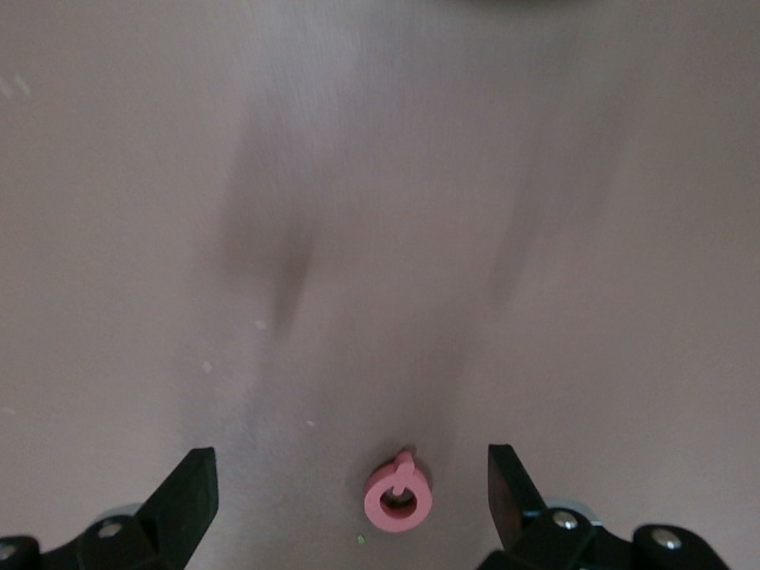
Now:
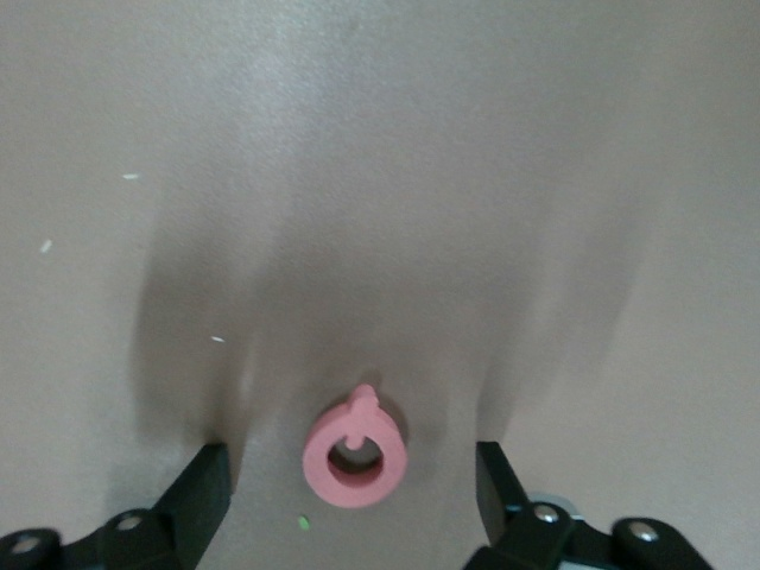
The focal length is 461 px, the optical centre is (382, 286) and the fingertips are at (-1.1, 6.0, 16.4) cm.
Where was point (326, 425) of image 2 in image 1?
[379, 479]
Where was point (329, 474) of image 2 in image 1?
[381, 510]
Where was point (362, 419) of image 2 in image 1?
[403, 476]
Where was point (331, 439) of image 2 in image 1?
[383, 488]
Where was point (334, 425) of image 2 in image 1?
[384, 480]
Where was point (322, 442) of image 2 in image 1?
[376, 490]
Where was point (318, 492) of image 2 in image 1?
[374, 522]
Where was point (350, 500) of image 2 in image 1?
[396, 527]
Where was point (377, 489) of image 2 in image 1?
[413, 519]
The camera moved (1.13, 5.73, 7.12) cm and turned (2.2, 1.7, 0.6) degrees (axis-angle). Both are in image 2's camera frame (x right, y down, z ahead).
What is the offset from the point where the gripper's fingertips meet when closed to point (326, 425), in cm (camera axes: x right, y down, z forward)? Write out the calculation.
Match in image 1: (379, 479)
Lens distortion: small
Corrected for the turn = (379, 479) rotated by (-2.2, -1.7, -0.6) degrees = (367, 500)
Disparity in y = 500 − 425 = 75 px
Pixels from centre = 500 − 286 = 214 px
Depth = (focal length × move down − pixels from centre × move ahead) ÷ disparity = (461 × 5.73 − 214 × 7.12) ÷ 75 = (2641.53 − 1523.68) ÷ 75 = 1117.85 ÷ 75 = 14.9 cm
Right of the camera = (x − centre x) × depth ÷ focal length = (326 − 382) × 14.9 ÷ 461 = -1.8 cm
Down from the camera = (y − centre y) × depth ÷ focal length = (425 − 286) × 14.9 ÷ 461 = 4.5 cm
From the fingertips = (right, down, depth) − fingertips = (-1.8, 4.5, 14.9) − (-1.1, 6.0, 16.4) = (-0.7, -1.5, -1.5) cm
Between the fingers? maybe
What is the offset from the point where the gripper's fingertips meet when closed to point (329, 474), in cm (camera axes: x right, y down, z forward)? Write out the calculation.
Match in image 1: (381, 510)
Lens distortion: small
Corrected for the turn = (381, 510) rotated by (-2.2, -1.7, -0.6) degrees = (370, 532)
Disparity in y = 532 − 474 = 58 px
Pixels from centre = 532 − 286 = 246 px
Depth = (focal length × move down − pixels from centre × move ahead) ÷ disparity = (461 × 5.73 − 246 × 7.12) ÷ 58 = (2641.53 − 1751.52) ÷ 58 = 890.01 ÷ 58 = 15.3 cm
Right of the camera = (x − centre x) × depth ÷ focal length = (329 − 382) × 15.3 ÷ 461 = -1.8 cm
Down from the camera = (y − centre y) × depth ÷ focal length = (474 − 286) × 15.3 ÷ 461 = 6.2 cm
From the fingertips = (right, down, depth) − fingertips = (-1.8, 6.2, 15.3) − (-1.1, 6.0, 16.4) = (-0.7, 0.2, -1.1) cm
Between the fingers? yes
